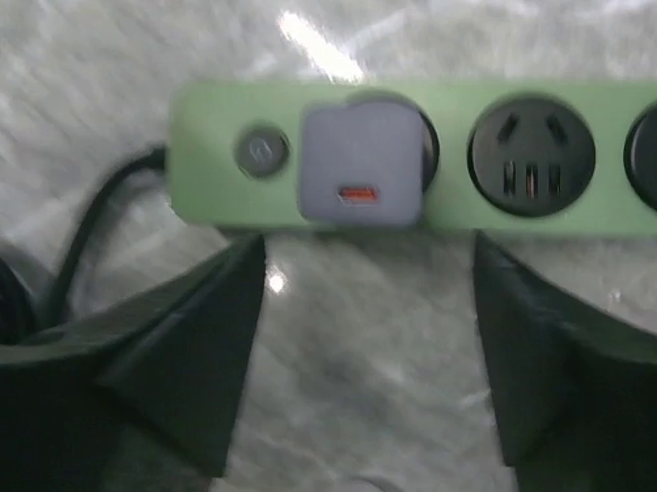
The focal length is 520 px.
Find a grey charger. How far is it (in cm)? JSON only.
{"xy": [361, 160], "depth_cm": 11.7}
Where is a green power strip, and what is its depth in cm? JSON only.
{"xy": [212, 193], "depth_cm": 15.9}
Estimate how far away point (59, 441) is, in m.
0.060
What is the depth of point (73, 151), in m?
0.196
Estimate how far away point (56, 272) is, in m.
0.182
